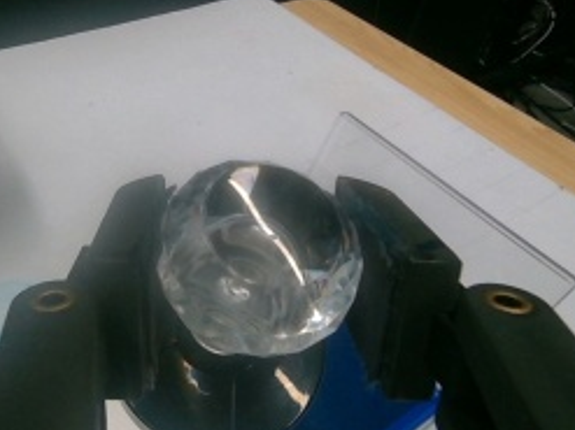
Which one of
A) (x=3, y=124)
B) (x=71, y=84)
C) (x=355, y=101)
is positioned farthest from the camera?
(x=355, y=101)

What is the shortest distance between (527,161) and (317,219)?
0.424 m

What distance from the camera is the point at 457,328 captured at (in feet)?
0.255

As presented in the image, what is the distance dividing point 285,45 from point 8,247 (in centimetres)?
34.5

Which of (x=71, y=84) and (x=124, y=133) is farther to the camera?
(x=71, y=84)

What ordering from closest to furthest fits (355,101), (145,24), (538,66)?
(355,101), (145,24), (538,66)

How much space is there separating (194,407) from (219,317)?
27mm

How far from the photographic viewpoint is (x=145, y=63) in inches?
18.21

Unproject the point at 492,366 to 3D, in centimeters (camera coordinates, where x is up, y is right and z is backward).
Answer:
(-1.9, 2.5, -6.7)

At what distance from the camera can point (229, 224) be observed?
0.089 meters

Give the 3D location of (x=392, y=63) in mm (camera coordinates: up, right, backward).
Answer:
(161, 108, -557)

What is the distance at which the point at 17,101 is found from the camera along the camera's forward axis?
395 mm

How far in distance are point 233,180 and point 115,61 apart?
419mm

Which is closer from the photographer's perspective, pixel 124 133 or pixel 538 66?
pixel 124 133

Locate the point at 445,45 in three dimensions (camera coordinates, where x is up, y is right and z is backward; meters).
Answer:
(0.507, 0.463, -1.584)

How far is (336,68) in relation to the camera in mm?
502

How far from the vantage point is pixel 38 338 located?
61mm

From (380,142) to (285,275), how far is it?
7.73 inches

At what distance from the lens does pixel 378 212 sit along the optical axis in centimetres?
9.5

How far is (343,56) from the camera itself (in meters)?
0.521

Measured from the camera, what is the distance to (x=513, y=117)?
516mm

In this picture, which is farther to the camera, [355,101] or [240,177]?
[355,101]

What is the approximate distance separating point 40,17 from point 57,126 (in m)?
0.433
